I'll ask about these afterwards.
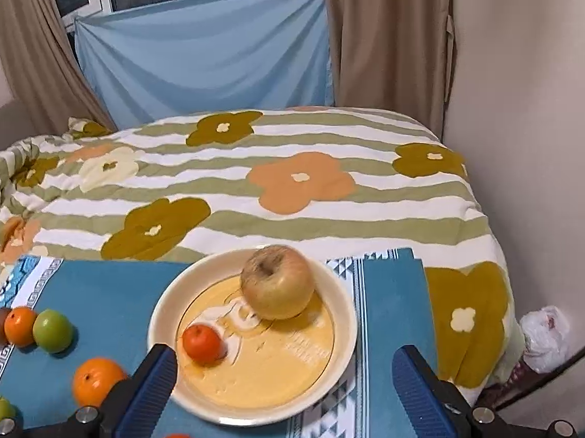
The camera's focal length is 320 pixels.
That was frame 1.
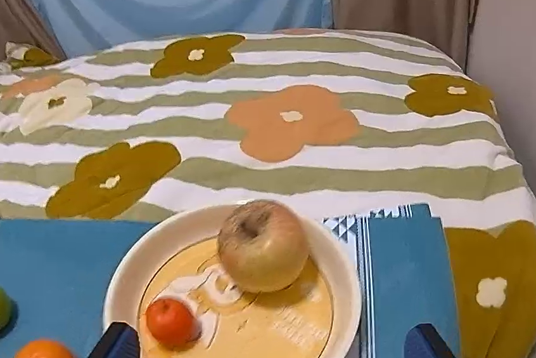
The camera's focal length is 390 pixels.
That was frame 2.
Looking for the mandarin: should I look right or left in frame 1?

left

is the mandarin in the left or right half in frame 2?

left

